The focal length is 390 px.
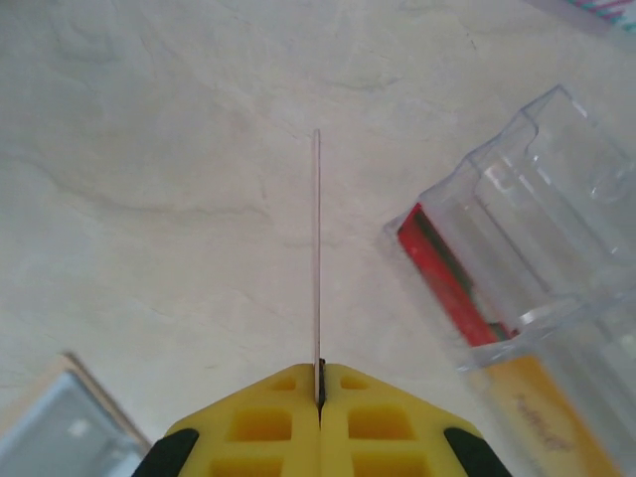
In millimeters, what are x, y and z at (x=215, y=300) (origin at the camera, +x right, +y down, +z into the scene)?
(-70, 43, 278)

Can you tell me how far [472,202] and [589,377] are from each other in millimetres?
104

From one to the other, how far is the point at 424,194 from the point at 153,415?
0.228m

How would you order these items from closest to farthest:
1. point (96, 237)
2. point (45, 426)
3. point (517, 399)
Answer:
1. point (517, 399)
2. point (45, 426)
3. point (96, 237)

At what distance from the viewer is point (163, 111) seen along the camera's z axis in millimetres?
323

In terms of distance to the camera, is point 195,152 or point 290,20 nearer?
point 195,152

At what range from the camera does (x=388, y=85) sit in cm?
30.7

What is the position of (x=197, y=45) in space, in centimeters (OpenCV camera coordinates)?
(-10.1, -16.9, 33.7)

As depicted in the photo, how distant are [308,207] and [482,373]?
159 millimetres

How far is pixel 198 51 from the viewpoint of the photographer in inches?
13.19

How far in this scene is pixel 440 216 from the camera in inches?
8.63

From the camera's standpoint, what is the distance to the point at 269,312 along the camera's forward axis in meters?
0.271

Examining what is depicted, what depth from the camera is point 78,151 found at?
12.68 inches

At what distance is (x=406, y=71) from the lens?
30.9 cm

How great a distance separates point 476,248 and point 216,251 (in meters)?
0.177

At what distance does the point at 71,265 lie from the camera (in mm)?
296

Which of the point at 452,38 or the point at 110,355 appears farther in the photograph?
the point at 452,38
